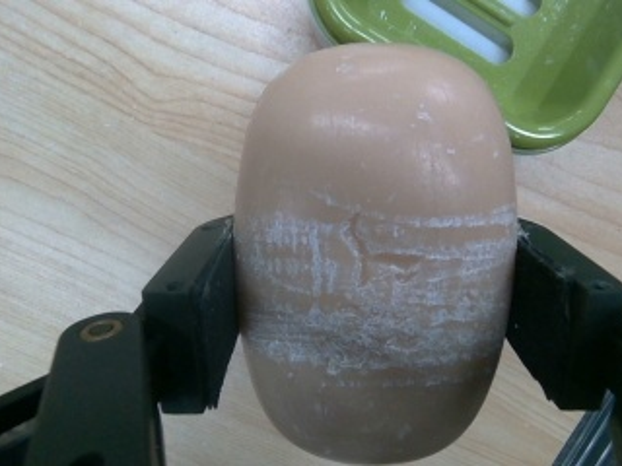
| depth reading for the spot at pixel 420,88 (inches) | 3 |
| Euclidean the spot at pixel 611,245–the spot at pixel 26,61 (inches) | 9 |
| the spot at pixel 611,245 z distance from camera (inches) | 6 |
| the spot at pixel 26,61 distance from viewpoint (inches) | 6 |
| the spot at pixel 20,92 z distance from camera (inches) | 6 |
